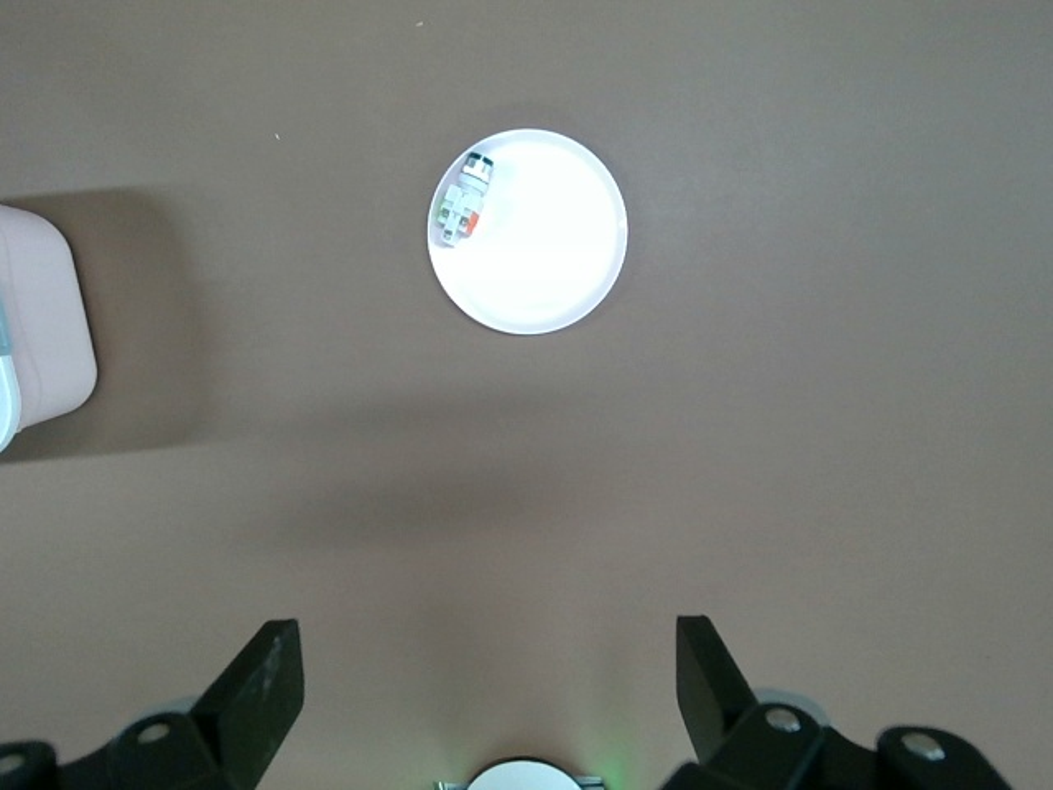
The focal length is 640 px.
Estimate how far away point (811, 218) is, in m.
0.587
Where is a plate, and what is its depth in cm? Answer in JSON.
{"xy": [543, 255], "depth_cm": 60.1}
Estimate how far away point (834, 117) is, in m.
0.572
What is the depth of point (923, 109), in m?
0.567
